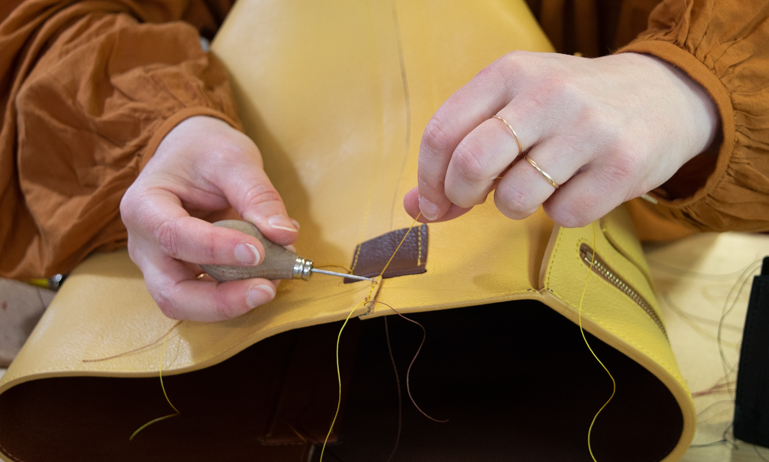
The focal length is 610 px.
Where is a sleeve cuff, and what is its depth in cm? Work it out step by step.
Position in the image: (712, 91)
Edge pixels: (673, 44), (715, 188)
Apparent span = √((715 − 673)² + (188 − 44)²) = 150 px
Physical span ≈ 7.1 cm
Distance from the camera = focal length × physical span ÷ apparent span = 610 × 7.1 ÷ 150 = 28.9 cm
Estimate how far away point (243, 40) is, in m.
0.444
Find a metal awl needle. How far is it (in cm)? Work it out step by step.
Position in the image: (342, 275)
Edge pixels: (310, 269), (376, 280)
Apparent span = √((376 − 310)² + (280 − 269)²) = 67 px
Physical span ≈ 3.5 cm
Distance from the camera = focal length × physical span ÷ apparent span = 610 × 3.5 ÷ 67 = 31.9 cm
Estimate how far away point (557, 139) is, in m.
0.246
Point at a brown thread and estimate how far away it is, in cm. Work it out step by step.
Position in the image: (412, 360)
Edge pixels: (389, 305), (428, 417)
Apparent span = √((428 − 389)² + (417 − 305)²) = 119 px
Physical span ≈ 7.3 cm
Distance from the camera = focal length × physical span ÷ apparent span = 610 × 7.3 ÷ 119 = 37.4 cm
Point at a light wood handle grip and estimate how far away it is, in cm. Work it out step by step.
Position in the image: (268, 264)
Edge pixels: (200, 265), (310, 266)
Apparent span = √((310 − 200)² + (266 − 265)²) = 110 px
Physical span ≈ 5.8 cm
Distance from the camera = focal length × physical span ÷ apparent span = 610 × 5.8 ÷ 110 = 32.2 cm
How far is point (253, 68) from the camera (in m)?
0.439
